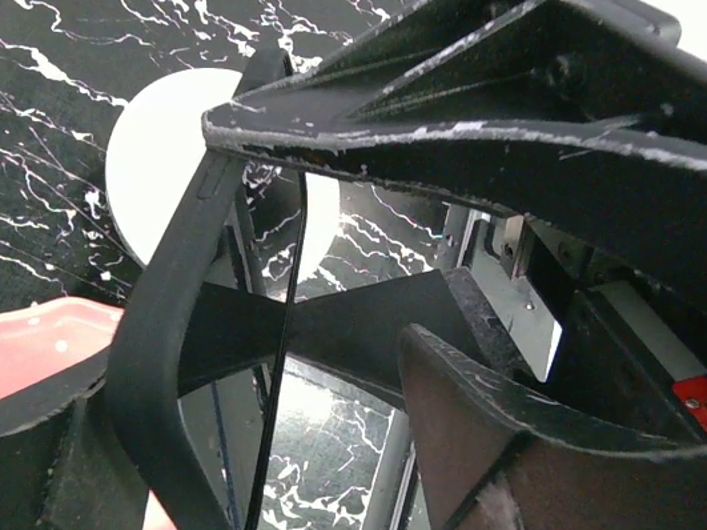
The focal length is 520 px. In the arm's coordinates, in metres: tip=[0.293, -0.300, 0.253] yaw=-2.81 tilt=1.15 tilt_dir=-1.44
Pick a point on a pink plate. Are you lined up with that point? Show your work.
Pink plate: pixel (9, 350)
Going straight down, the gripper lands at: (278, 335)
Error right in the picture ≈ -0.087 m
Error up in the picture ≈ 0.007 m (as if seen from straight overhead; perspective puts the point's pixel below the landing spot)
Picture right, in the arm's axes = (cos(yaw), sin(yaw)) = (cos(-2.81), sin(-2.81)) = (-0.946, -0.326)
Picture up, in the arm's axes = (-sin(yaw), cos(yaw)) = (0.326, -0.946)
Move = error right × picture right + error up × picture up = -0.087 × (-0.946, -0.326) + 0.007 × (0.326, -0.946) = (0.085, 0.022) m
New position = tip + move = (0.293, -0.300) + (0.085, 0.022) = (0.378, -0.278) m
Length of the move = √(0.085² + 0.022²) = 0.088 m
Lined up (within 0.02 m)? 0.088 ≥ 0.02, so no
